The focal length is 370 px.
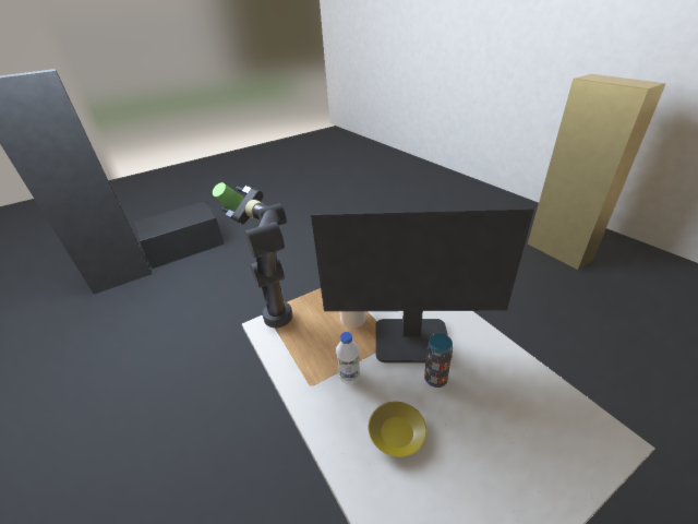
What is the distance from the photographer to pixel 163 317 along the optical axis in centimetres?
252.1

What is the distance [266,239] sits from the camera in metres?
0.938

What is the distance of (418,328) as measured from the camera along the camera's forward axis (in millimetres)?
1104

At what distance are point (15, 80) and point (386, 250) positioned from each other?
2.373 metres

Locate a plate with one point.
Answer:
(397, 429)

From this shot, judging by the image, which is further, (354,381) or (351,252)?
(354,381)

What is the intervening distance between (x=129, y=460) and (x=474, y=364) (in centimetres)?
168.5

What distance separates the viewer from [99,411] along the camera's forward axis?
1.966m

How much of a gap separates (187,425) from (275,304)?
1147mm

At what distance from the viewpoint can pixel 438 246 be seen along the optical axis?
0.915 m

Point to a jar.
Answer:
[438, 359]

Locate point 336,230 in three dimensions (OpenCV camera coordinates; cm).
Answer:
(-3.1, -7.6, 90.4)

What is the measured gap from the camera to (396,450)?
860 mm

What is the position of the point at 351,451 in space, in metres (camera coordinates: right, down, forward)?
(0.006, 0.446, 0.872)

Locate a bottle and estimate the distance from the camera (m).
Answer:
(348, 359), 0.955 m

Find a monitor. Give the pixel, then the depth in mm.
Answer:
(418,268), 959 mm

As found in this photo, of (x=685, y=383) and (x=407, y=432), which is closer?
(x=407, y=432)

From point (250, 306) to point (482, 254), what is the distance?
76.83 inches

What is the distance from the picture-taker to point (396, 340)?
1.123 metres

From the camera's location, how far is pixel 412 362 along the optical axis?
106.5 centimetres

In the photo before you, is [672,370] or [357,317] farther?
[672,370]
